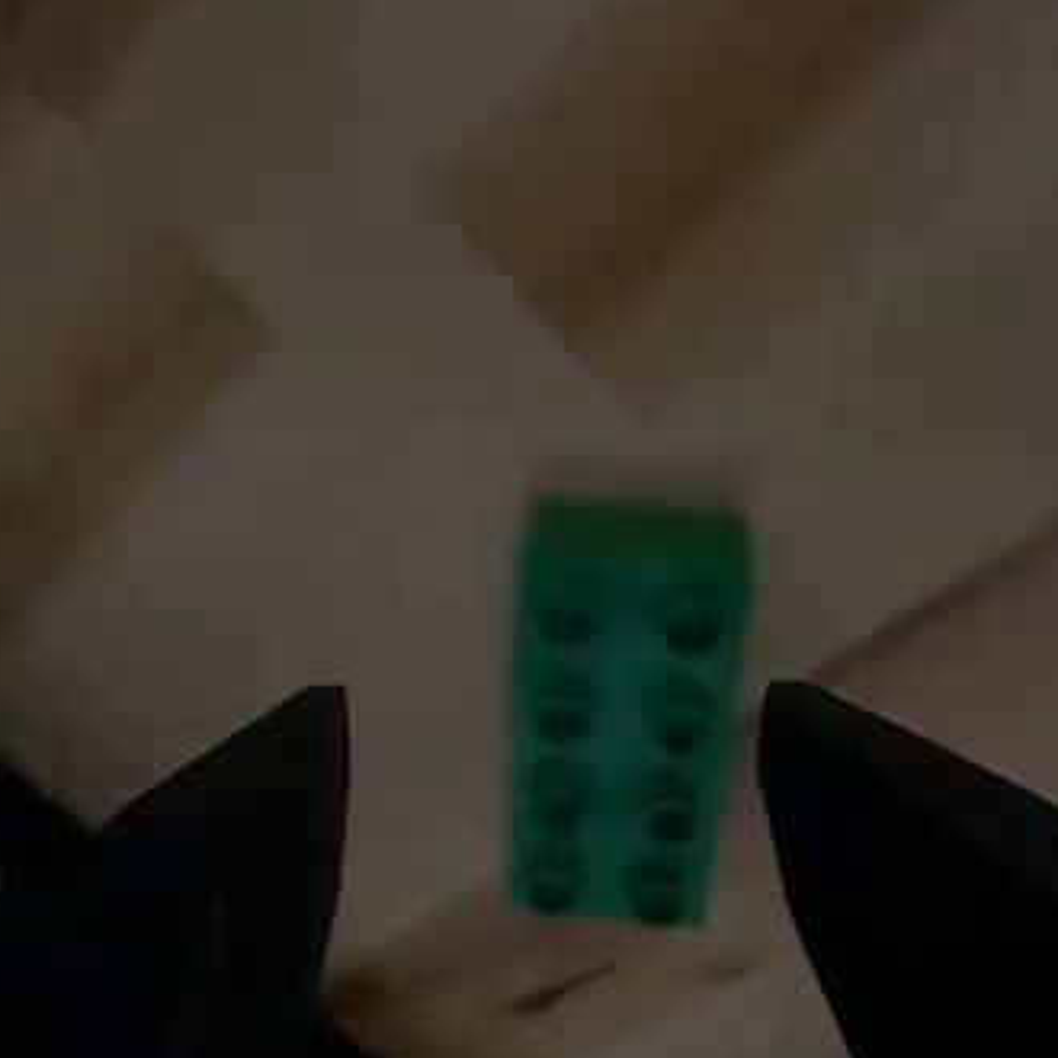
Tell me how wide the green block seen at (629,713) is. [inches] Return JSON.
=> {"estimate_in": 1.3}
Estimate the actual length of the green block seen at (629,713). [inches] Return JSON.
=> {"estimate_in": 2.6}
Find the depth of the green block seen at (629,713). [inches] Return JSON.
=> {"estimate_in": 5.9}
